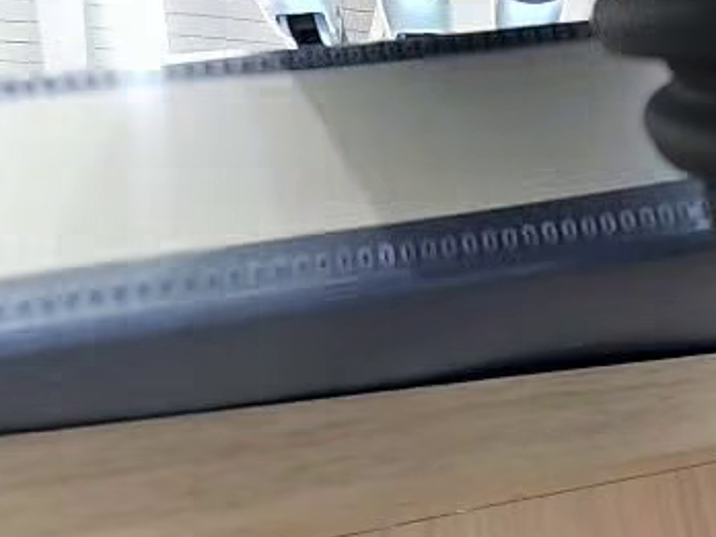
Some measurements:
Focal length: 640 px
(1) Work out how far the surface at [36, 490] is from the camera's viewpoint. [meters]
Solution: 0.101
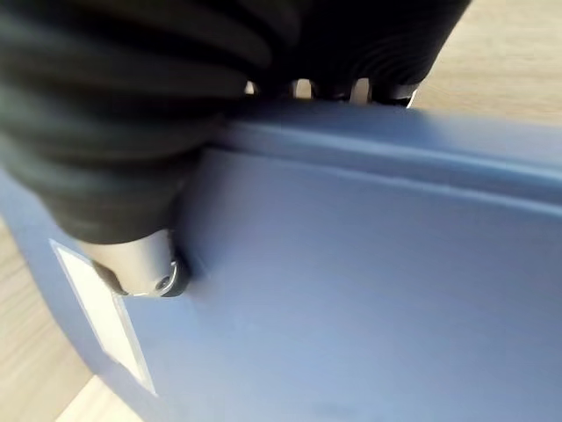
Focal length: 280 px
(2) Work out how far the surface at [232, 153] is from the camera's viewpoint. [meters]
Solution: 0.071
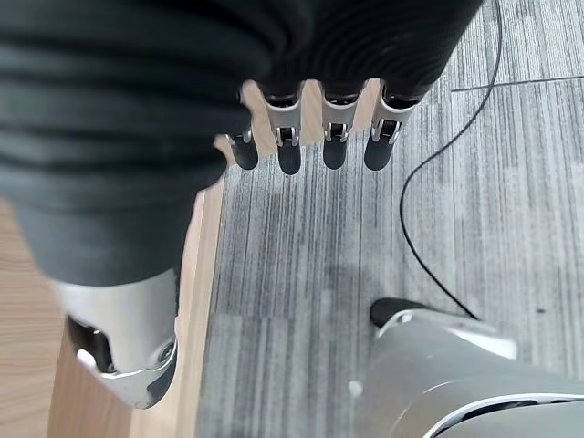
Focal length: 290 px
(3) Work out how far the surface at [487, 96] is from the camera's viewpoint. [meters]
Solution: 0.586
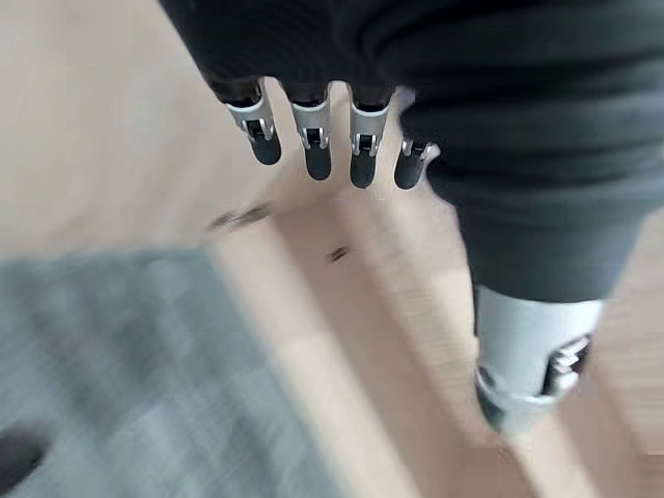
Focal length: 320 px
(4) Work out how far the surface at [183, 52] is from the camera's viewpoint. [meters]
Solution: 0.255
